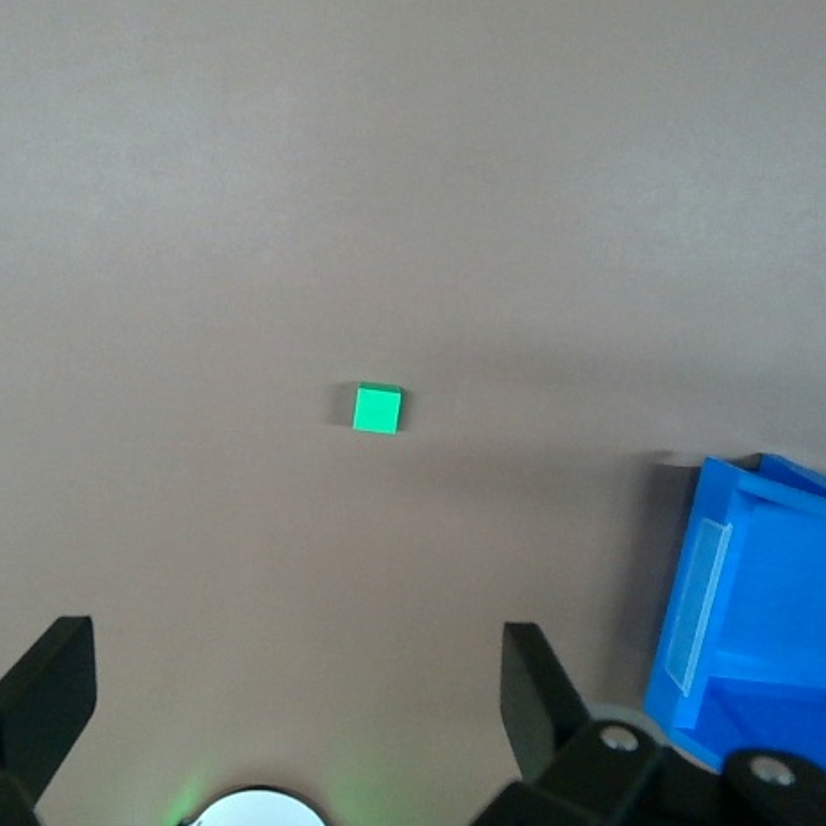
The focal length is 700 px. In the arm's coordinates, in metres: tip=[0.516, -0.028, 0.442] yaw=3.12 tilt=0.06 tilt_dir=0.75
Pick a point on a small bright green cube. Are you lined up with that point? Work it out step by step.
Small bright green cube: at (379, 401)
Going straight down, the gripper lands at: (353, 414)
Gap right in the image ≈ 0.022 m
Gap up in the image ≈ 0.010 m
Image right, in the arm's axes = (cos(yaw), sin(yaw)) = (cos(3.12), sin(3.12)) = (-1.000, 0.022)
Image up, in the arm's axes = (-sin(yaw), cos(yaw)) = (-0.022, -1.000)
Move = gap right * image right + gap up * image up = 0.022 * (-1.000, 0.022) + 0.010 * (-0.022, -1.000) = (-0.022, -0.010) m
New position = tip + move = (0.516, -0.028) + (-0.022, -0.010) = (0.494, -0.038) m
Length of the move = sqrt((-0.022)^2 + (-0.010)^2) = 0.024 m
Lined up (within 0.02 m)? 0.024 >= 0.02, so no
